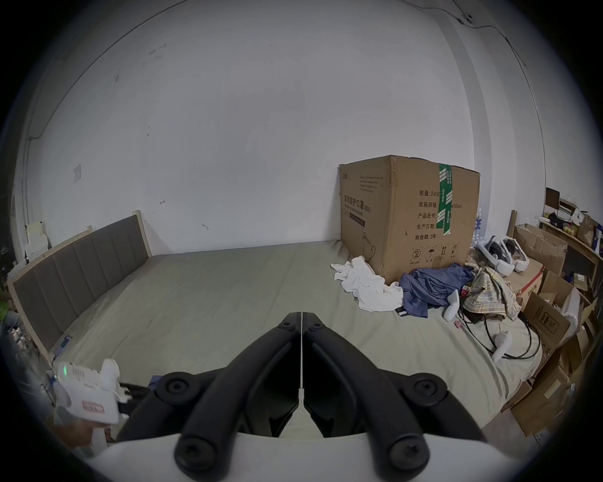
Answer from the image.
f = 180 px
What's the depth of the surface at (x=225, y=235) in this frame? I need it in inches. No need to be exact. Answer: 46 inches
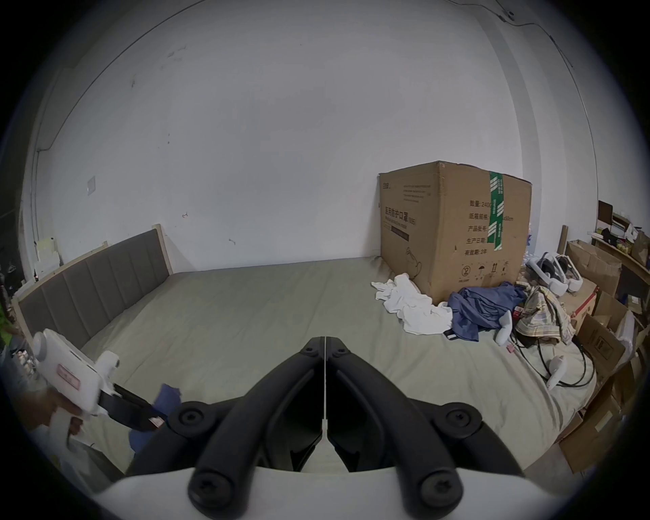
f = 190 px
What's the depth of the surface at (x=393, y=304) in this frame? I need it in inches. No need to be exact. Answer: 25 inches
